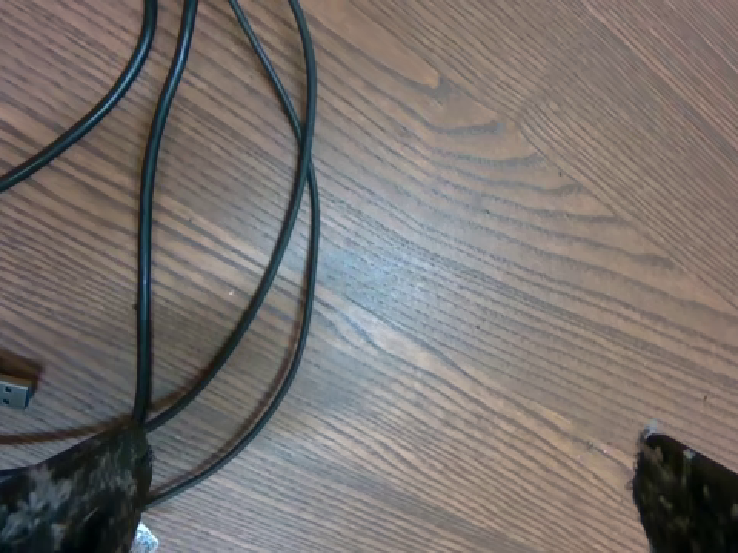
The picture puts the spot at pixel x=194, y=229 at a depth of 22 cm.
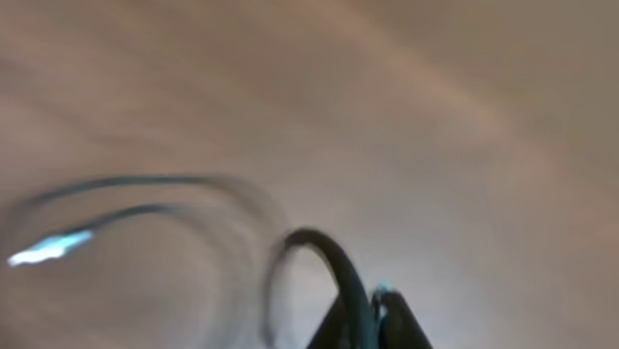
The picture puts the spot at pixel x=519, y=13 at a depth of 43 cm.
